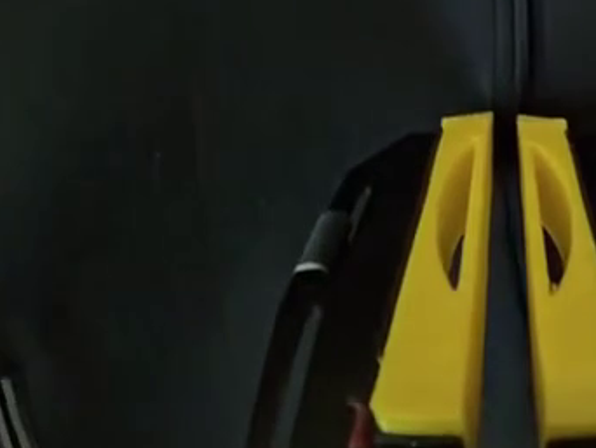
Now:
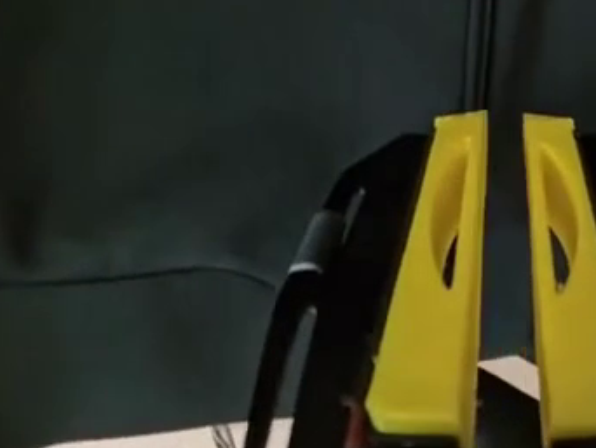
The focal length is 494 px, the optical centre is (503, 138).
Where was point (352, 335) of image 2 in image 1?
on the gripper
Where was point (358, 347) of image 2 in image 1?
on the gripper
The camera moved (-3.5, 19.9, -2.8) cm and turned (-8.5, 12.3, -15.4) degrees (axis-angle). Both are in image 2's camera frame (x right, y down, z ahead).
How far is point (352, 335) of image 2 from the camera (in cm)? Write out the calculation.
Same point in image 1: it moves with the camera, so can't triangulate
Estimated depth: about 7.2 cm
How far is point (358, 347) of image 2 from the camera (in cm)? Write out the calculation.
Same point in image 1: it moves with the camera, so can't triangulate
Estimated depth: about 7.0 cm
